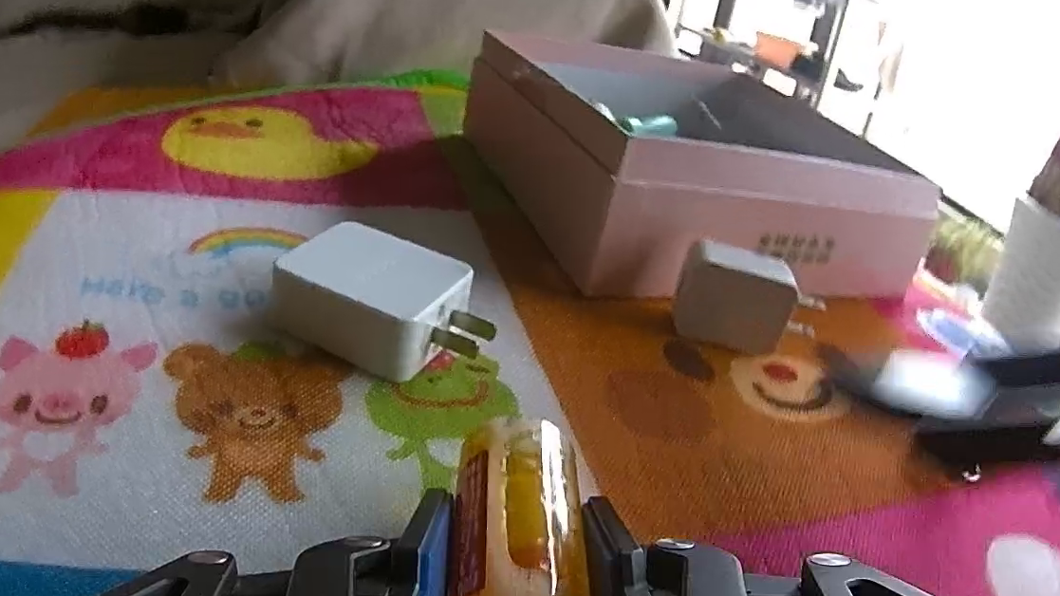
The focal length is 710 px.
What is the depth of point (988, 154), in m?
1.900
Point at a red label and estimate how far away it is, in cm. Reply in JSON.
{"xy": [471, 501], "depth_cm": 13.7}
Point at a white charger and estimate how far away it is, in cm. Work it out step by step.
Position in the image: (355, 291)
Opposite edges: (275, 263), (474, 339)
Span in pixels = √((474 - 275)² + (339 - 263)²) = 213 px
Actual span ≈ 6.8 cm
Distance from the camera = focal length × actual span / span in pixels = 710 × 6.8 / 213 = 22.7 cm
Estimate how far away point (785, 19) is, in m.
2.542
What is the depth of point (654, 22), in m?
0.530
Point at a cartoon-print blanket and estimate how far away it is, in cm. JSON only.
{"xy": [44, 389], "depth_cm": 17.7}
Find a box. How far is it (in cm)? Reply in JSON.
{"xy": [755, 171], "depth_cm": 26.8}
